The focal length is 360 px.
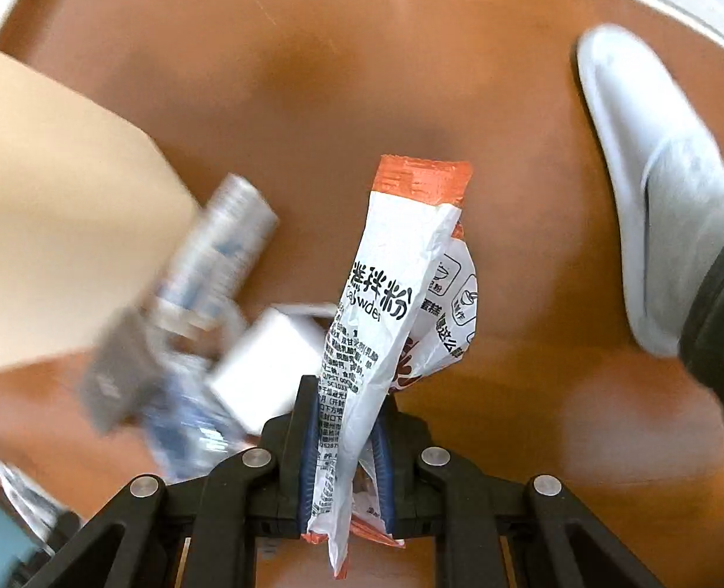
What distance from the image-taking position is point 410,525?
0.064m

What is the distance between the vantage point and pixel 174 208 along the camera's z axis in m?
0.266

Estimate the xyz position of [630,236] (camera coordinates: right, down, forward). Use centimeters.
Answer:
(21.7, -4.6, 23.0)

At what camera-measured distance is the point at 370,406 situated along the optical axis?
0.283ft

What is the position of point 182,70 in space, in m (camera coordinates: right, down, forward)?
(-0.197, -0.250, 0.309)

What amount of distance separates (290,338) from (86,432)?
0.346 m

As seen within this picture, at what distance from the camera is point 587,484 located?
0.800ft

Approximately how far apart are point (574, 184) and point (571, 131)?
5.1cm

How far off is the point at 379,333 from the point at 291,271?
21.3 cm

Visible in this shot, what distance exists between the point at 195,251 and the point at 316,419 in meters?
0.179

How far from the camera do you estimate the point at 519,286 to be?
0.851 feet

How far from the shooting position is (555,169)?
9.99 inches

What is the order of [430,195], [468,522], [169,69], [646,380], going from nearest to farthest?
1. [468,522]
2. [430,195]
3. [646,380]
4. [169,69]

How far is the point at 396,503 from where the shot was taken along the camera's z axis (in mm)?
67

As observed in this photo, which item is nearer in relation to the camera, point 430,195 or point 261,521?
point 261,521

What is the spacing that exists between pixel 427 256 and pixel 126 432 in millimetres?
398

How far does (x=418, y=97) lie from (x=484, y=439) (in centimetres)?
28.5

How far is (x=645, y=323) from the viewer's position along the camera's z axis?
22.4 cm

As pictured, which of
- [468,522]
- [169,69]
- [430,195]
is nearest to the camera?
[468,522]

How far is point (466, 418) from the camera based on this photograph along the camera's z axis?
0.263 m

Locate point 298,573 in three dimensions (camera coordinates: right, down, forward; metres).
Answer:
(-0.061, 0.286, 0.284)

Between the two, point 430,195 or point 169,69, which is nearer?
point 430,195

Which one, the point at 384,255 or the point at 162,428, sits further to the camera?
the point at 162,428
